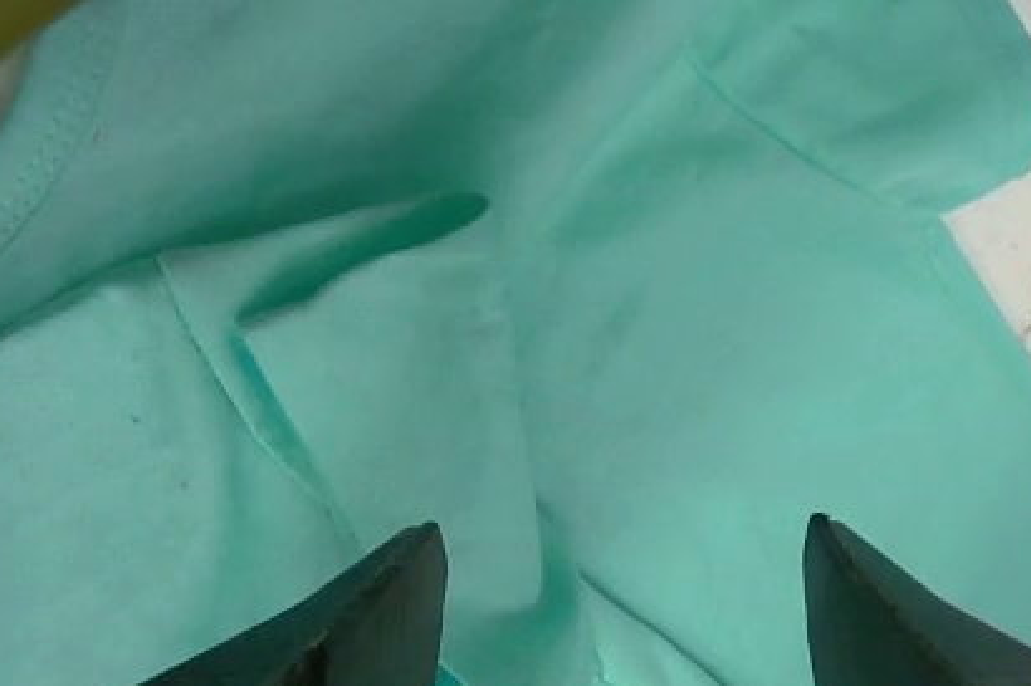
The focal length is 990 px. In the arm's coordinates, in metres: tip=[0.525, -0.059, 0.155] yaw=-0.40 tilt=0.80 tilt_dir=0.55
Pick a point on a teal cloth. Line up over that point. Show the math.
Teal cloth: pixel (468, 277)
Going straight down, the gripper lands at: (405, 412)
Error right in the picture: about 0.016 m
Error up in the picture: about 0.032 m
Picture right, in the arm's axes = (cos(yaw), sin(yaw)) = (cos(-0.40), sin(-0.40)) = (0.921, -0.389)
Picture up, in the arm's axes = (-sin(yaw), cos(yaw)) = (0.389, 0.921)
Move = error right * picture right + error up * picture up = 0.016 * (0.921, -0.389) + 0.032 * (0.389, 0.921) = (0.027, 0.023) m
New position = tip + move = (0.525, -0.059) + (0.027, 0.023) = (0.552, -0.036) m
Distance to move = sqrt(0.027^2 + 0.023^2) = 0.035 m
Lined up before moving (within 0.02 m)? 0.035 >= 0.02, so no
